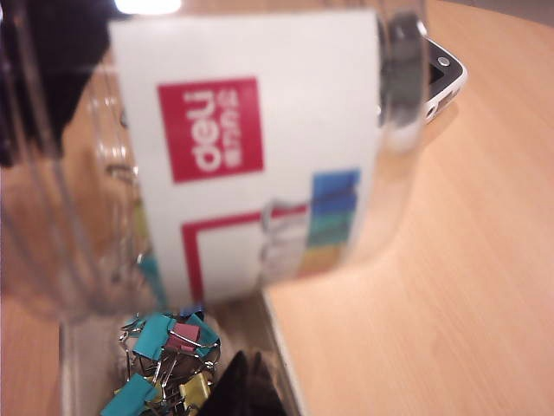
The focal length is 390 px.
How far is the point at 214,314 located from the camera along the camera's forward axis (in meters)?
0.271

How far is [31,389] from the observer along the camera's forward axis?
0.804ft

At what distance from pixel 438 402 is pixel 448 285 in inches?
3.30

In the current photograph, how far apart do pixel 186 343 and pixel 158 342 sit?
1.7 centimetres

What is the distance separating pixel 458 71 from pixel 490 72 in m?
0.105

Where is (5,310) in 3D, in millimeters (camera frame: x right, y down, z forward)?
(-193, 73, 276)

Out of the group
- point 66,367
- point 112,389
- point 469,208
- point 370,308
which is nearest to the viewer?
point 66,367

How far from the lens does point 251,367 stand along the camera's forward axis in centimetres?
9.0

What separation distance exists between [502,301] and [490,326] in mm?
24

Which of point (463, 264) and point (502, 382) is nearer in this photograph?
point (502, 382)

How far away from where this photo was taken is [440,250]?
0.311 meters

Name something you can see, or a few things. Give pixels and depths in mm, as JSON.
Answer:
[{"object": "clips", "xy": [164, 364], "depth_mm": 235}]

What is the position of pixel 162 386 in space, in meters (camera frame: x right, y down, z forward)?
(-0.069, 0.104, 0.228)

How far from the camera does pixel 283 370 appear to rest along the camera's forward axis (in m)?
0.208

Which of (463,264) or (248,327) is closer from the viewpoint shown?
(248,327)

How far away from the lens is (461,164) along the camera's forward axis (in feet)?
1.218

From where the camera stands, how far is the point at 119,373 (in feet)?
0.801

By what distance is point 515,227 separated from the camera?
32.6 centimetres
